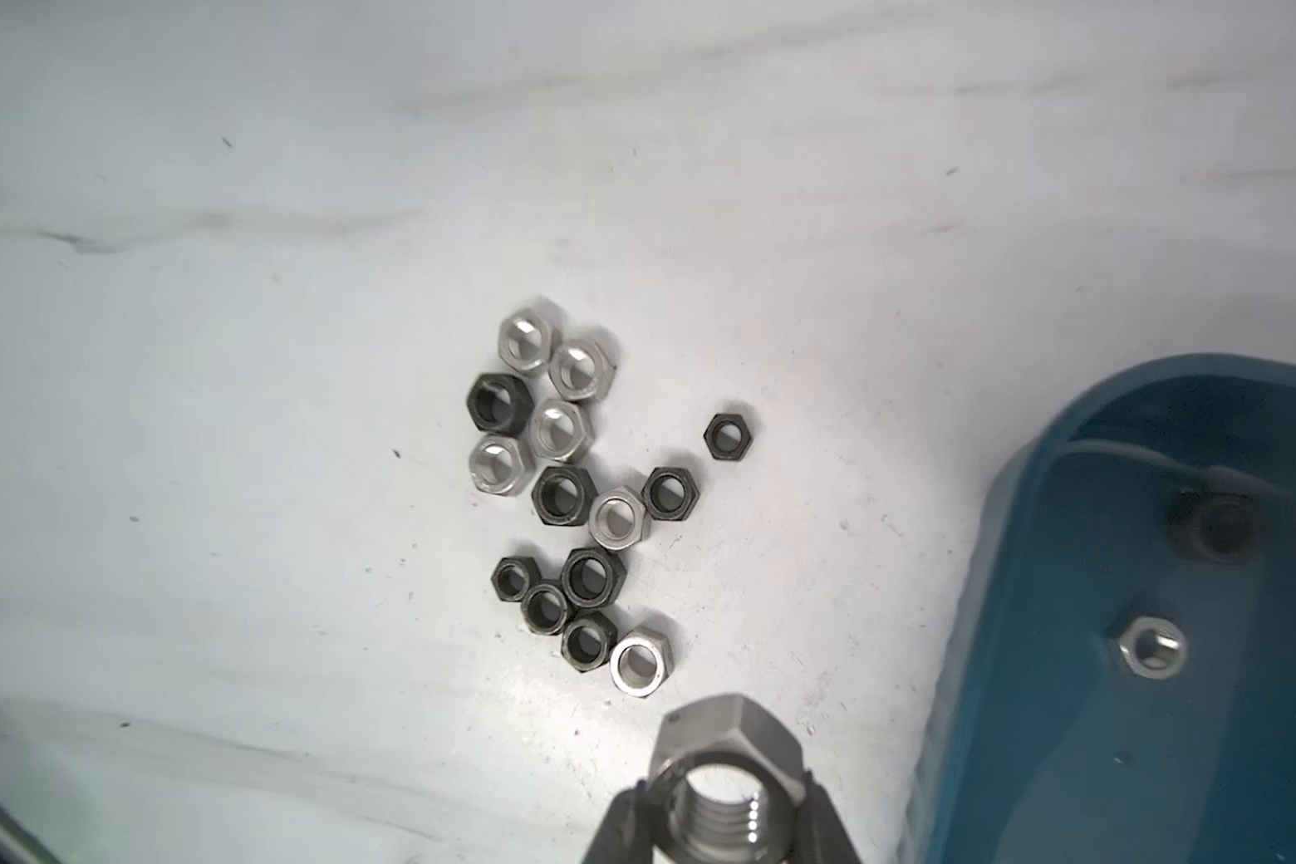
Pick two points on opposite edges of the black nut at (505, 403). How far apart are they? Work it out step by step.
True span ≈ 2.8 cm
Opposite edges: (467, 398), (531, 408)
Apparent span = √((531 - 467)² + (408 - 398)²) = 65 px
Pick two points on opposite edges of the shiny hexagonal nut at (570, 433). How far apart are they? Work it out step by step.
True span ≈ 2.8 cm
Opposite edges: (530, 423), (593, 439)
Apparent span = √((593 - 530)² + (439 - 423)²) = 65 px
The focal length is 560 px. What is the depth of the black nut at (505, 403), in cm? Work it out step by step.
Depth = focal length × true span / apparent span = 560 × 2.8 / 65 = 24.1 cm
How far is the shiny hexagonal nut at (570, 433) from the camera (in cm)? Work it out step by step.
Depth = focal length × true span / apparent span = 560 × 2.8 / 65 = 24.1 cm
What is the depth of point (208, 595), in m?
0.262
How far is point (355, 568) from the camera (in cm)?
25.3
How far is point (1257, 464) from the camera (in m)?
0.195
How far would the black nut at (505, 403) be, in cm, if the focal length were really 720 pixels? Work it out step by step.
Depth = focal length × true span / apparent span = 720 × 2.8 / 65 = 31.0 cm
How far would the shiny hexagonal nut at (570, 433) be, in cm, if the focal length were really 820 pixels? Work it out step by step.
Depth = focal length × true span / apparent span = 820 × 2.8 / 65 = 35.3 cm
